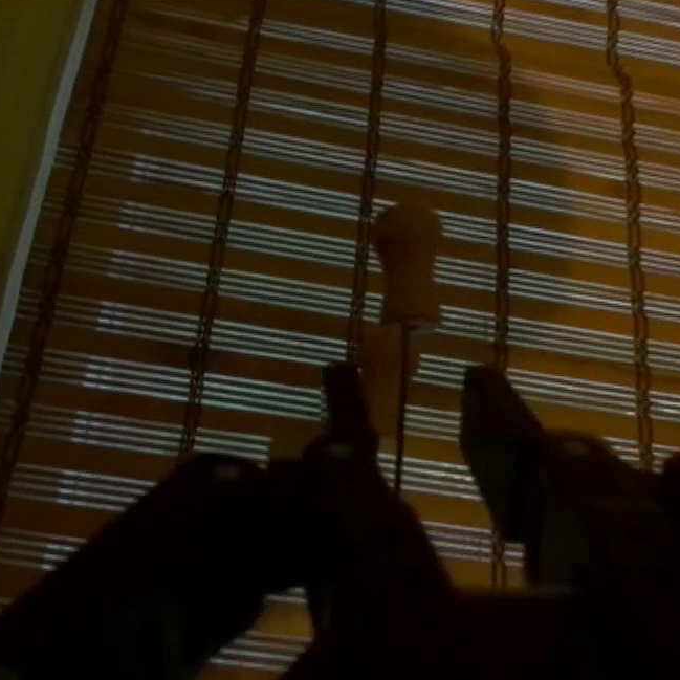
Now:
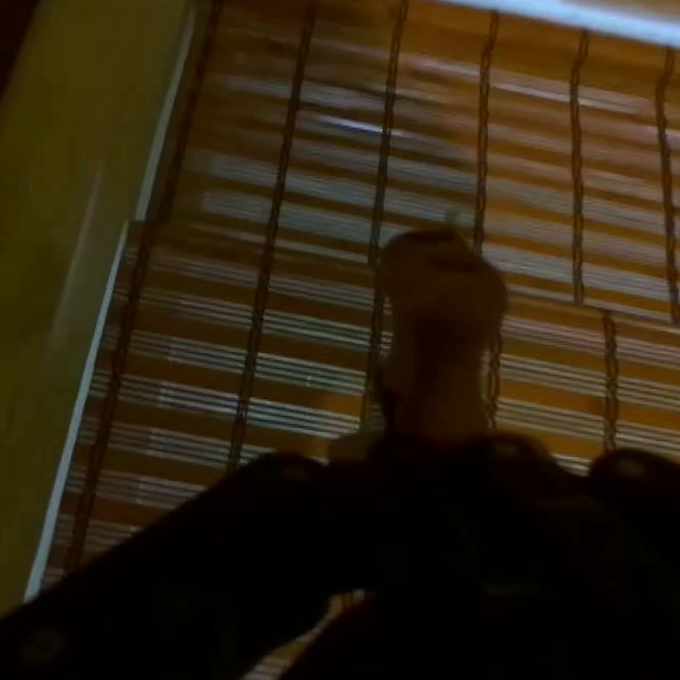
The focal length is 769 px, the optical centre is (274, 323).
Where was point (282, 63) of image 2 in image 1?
out of view
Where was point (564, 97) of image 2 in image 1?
out of view
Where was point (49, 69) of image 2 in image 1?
out of view
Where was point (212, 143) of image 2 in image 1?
out of view
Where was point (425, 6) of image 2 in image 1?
out of view
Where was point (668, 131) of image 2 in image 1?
out of view
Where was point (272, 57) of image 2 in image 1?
out of view
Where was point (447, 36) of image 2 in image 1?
out of view
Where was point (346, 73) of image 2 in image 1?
out of view
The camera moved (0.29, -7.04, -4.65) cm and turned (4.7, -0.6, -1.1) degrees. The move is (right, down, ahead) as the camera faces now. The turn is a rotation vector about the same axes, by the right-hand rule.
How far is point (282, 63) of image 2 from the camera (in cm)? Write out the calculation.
Match in image 1: out of view, so can't triangulate
Depth ≈ 42.0 cm
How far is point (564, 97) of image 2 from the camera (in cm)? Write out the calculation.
Match in image 1: out of view, so can't triangulate
Depth ≈ 43.6 cm
